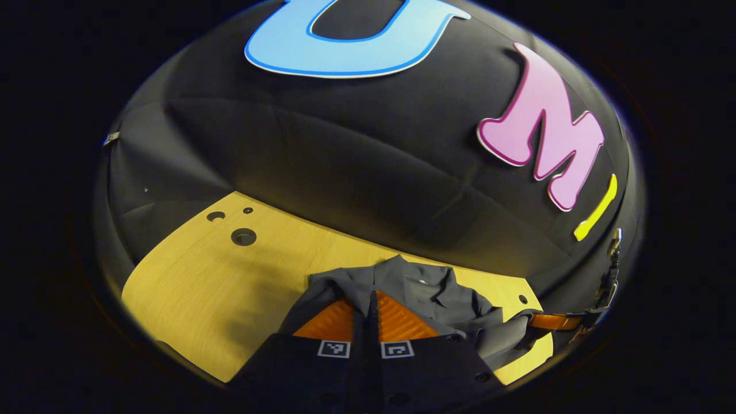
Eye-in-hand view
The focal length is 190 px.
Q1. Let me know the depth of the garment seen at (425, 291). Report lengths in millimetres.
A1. Estimated at 333 mm.

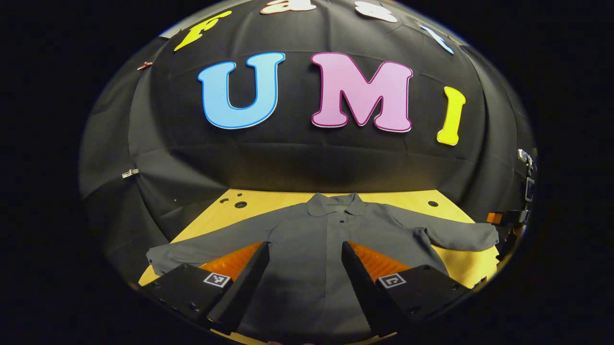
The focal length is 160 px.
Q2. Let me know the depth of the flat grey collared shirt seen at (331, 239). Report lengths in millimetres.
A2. Estimated at 389 mm.

